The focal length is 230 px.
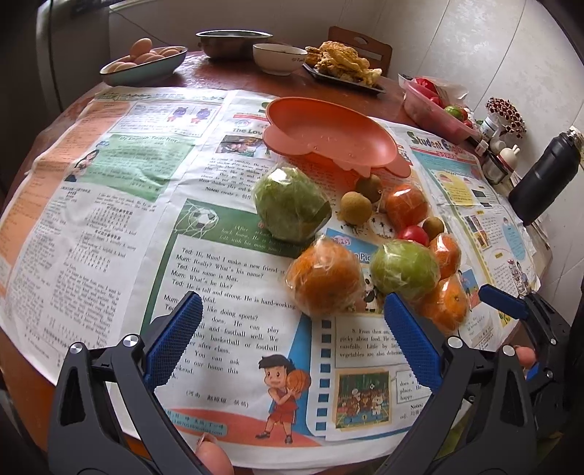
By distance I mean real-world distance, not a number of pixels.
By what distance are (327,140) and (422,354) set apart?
0.239m

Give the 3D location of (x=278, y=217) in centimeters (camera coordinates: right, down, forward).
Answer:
(-0.8, -1.1, 14.0)

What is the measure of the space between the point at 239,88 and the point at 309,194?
29.0 centimetres

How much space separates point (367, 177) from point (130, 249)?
0.656ft

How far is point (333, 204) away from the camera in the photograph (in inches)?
7.67

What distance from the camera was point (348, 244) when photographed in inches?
6.87

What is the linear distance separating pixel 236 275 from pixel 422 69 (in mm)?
1308

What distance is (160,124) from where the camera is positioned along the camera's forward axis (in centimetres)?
21.6

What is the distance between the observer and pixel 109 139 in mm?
187

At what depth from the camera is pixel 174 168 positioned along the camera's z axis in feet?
0.586

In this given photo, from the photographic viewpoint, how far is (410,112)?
0.397 meters

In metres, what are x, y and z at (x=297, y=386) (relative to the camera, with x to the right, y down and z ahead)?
(0.003, 0.088, 0.109)

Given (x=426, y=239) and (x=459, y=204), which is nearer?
(x=426, y=239)

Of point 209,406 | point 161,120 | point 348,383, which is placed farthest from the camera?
point 161,120

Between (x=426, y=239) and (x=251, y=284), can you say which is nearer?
(x=251, y=284)

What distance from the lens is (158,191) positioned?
0.531 ft

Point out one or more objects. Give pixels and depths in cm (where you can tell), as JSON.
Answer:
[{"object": "green fruit", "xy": [404, 272], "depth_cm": 13.1}, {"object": "metal bowl", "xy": [233, 42]}, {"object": "white bowl", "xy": [279, 58], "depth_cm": 33.0}, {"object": "black bottle", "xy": [544, 178]}, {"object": "empty orange plate", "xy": [328, 130], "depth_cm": 26.0}]

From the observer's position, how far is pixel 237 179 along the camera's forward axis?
0.185 m
